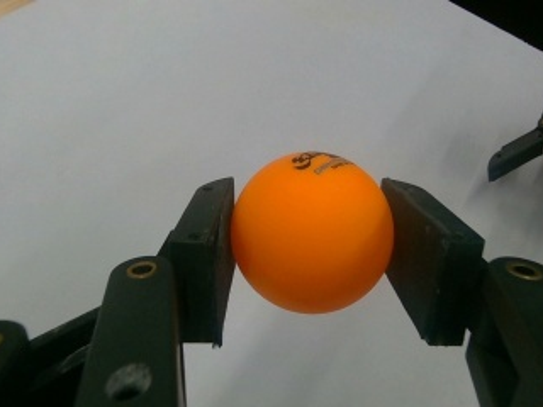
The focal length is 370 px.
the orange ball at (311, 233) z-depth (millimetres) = 82
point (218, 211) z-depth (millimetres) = 88
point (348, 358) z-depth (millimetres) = 203
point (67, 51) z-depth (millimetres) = 267
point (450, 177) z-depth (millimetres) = 281
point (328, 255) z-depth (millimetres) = 82
